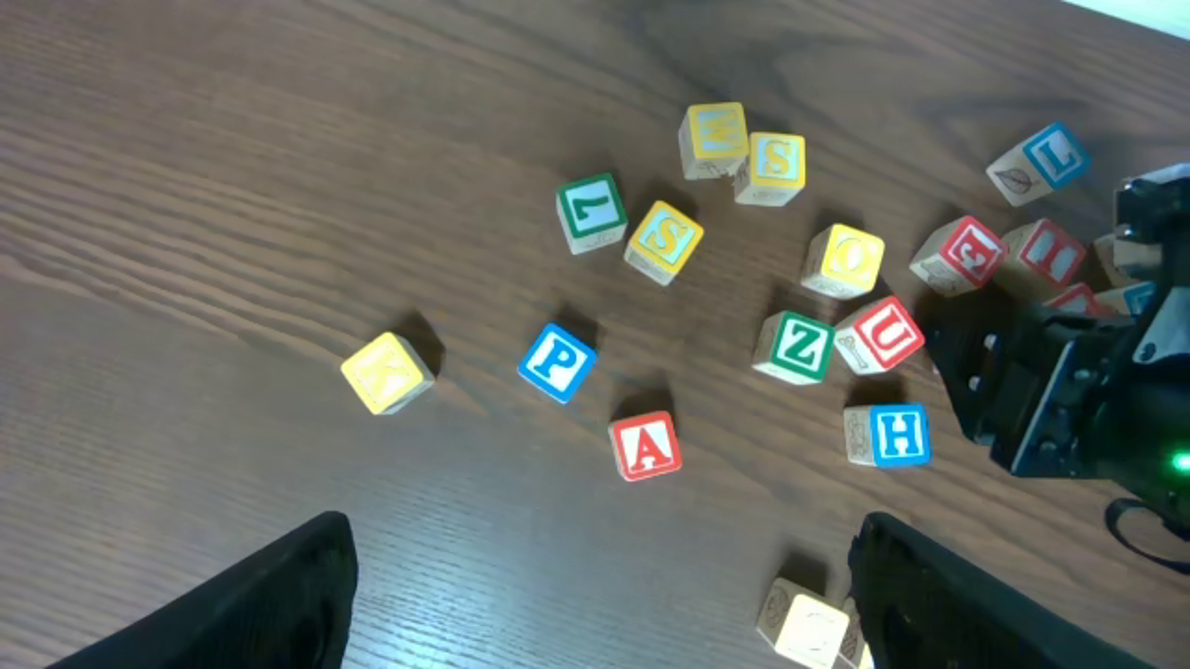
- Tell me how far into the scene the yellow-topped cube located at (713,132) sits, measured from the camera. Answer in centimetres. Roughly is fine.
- Approximately 32 centimetres
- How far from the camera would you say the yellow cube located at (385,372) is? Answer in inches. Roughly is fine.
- Approximately 12 inches
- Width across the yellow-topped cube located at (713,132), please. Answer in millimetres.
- Approximately 36 millimetres
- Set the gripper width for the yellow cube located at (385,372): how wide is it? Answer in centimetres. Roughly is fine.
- Approximately 3 centimetres
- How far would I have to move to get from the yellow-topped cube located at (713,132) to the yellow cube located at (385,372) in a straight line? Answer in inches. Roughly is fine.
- Approximately 8 inches
